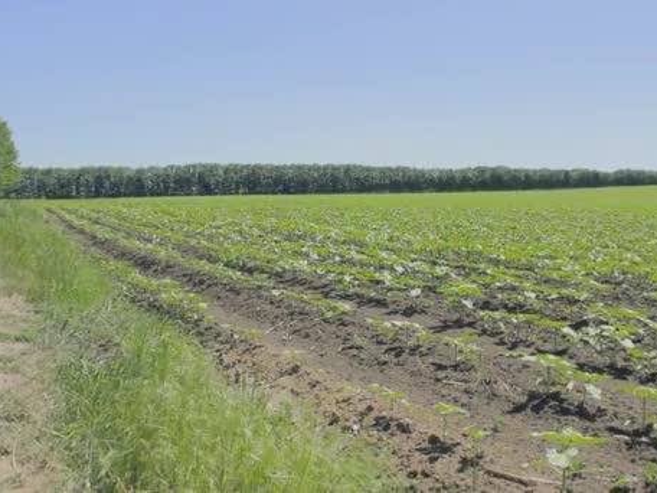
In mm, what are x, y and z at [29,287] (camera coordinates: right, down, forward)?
(-4799, 660, 10757)

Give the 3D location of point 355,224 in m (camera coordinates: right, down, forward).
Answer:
(1.07, -0.89, 25.76)

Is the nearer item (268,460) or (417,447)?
(268,460)

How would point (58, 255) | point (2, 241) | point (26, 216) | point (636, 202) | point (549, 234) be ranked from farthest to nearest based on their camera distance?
1. point (636, 202)
2. point (26, 216)
3. point (549, 234)
4. point (2, 241)
5. point (58, 255)

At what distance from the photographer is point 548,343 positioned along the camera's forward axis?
23.4 ft

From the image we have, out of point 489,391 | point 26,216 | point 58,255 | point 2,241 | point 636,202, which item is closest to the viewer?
point 489,391

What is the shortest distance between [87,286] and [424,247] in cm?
867

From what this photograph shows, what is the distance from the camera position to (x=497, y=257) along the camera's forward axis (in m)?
14.0

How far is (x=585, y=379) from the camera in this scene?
4.97m

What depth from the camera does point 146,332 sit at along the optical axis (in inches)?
271

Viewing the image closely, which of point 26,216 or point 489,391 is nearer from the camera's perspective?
point 489,391

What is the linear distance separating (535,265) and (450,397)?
7.85 m

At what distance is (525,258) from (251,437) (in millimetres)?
10288

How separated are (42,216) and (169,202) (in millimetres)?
23849

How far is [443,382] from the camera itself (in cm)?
608

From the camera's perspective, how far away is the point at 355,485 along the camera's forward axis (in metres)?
3.95

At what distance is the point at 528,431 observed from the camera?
490 cm

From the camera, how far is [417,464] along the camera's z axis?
445cm

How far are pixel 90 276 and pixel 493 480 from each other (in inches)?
351

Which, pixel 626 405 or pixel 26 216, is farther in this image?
pixel 26 216

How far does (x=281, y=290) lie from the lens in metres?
10.4

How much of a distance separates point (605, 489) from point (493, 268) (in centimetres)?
797

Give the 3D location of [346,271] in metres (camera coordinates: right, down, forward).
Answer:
(0.33, 0.46, 11.81)
